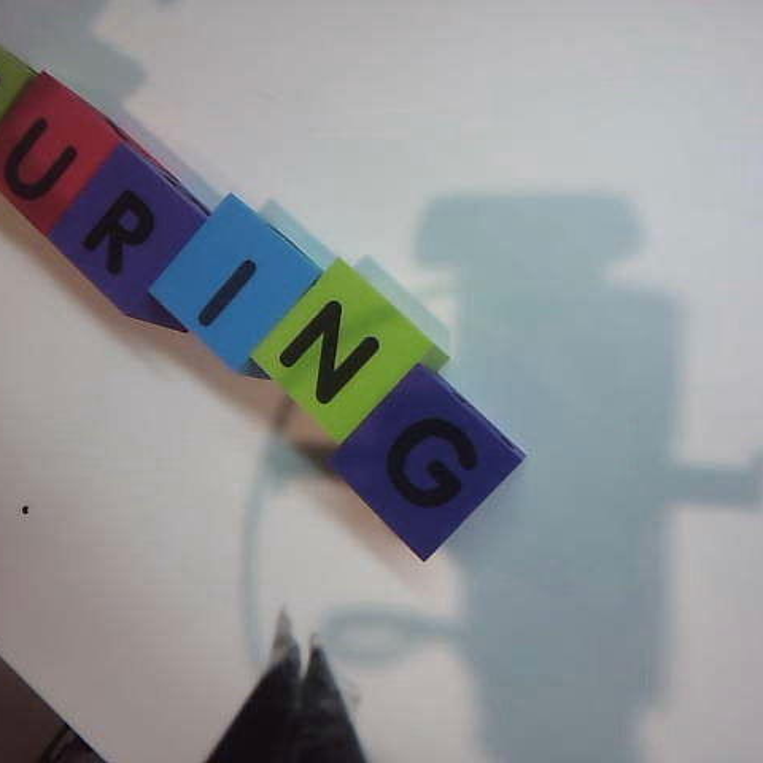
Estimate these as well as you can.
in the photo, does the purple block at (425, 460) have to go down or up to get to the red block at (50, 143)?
up
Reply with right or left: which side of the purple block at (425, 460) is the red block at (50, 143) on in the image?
left
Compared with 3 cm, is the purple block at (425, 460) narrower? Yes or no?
No
